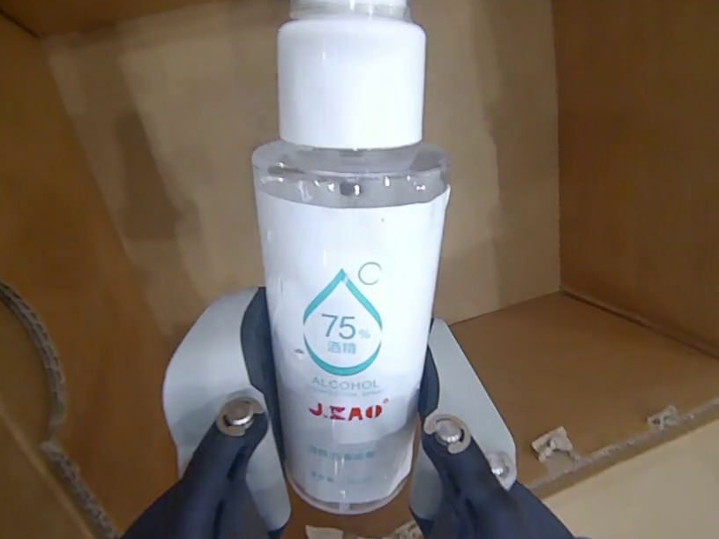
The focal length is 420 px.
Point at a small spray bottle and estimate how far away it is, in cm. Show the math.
Location: (352, 199)
Opposite edges: (255, 193), (447, 177)
Size in the image = √((447 - 255)² + (193 - 177)²) = 193 px
Actual size ≈ 4.0 cm
Depth = focal length × actual size / size in the image = 420 × 4.0 / 193 = 8.7 cm
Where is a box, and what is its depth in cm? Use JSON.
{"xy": [677, 99], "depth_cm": 19.9}
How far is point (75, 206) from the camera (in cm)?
17.9
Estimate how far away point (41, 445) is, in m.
0.113
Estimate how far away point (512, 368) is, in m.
0.251
